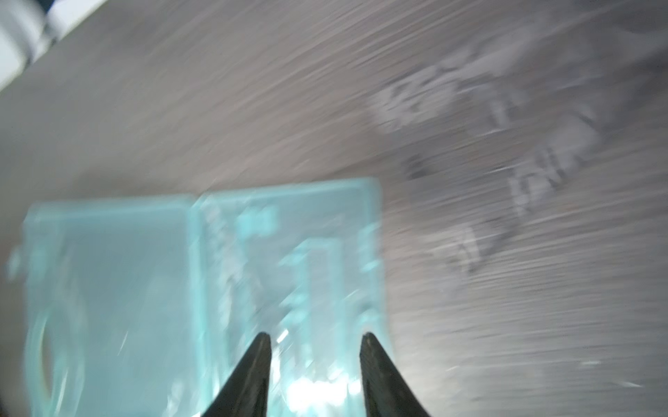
Query: left or right for the light-blue plastic ruler-set tray at pixel (158, 281)
Result: Compared with the jaws, the light-blue plastic ruler-set tray at pixel (158, 281) is off to the left.
Query: How far ahead of the fingertips, along the approach axis, is the light-blue plastic ruler-set tray at pixel (158, 281)?
Result: In the gripper's forward direction, the gap from the tips to the light-blue plastic ruler-set tray at pixel (158, 281) measures 11.8 cm.
